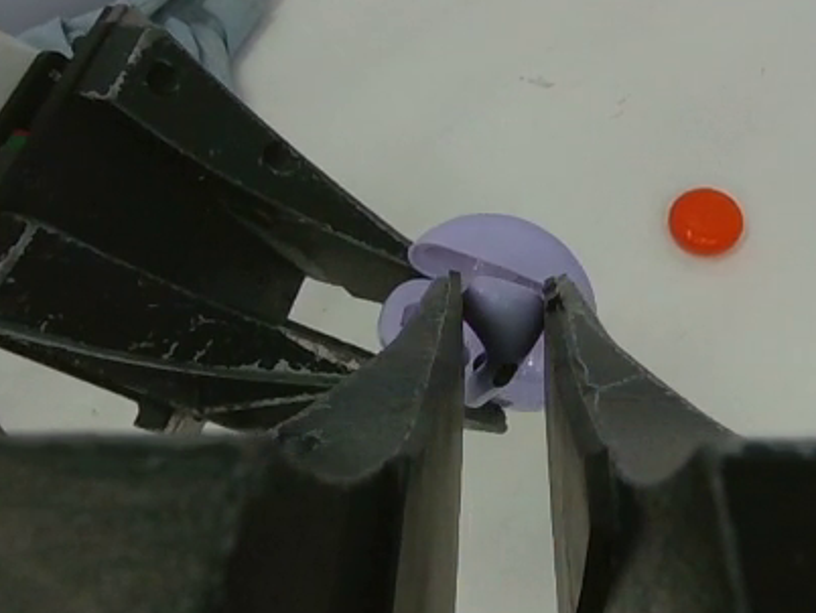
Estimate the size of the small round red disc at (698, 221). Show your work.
True span ≈ 4.9 cm
Endpoints: (668, 221), (743, 221)
Span in pixels = 743 − 668 = 75 px
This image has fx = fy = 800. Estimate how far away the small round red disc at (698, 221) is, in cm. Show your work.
Distance = focal length × true span / span in pixels = 800 × 4.9 / 75 = 52.3 cm
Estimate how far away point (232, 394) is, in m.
0.194
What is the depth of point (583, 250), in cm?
53.3
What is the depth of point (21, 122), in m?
0.169
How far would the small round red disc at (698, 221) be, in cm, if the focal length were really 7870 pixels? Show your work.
Distance = focal length × true span / span in pixels = 7870 × 4.9 / 75 = 514.2 cm
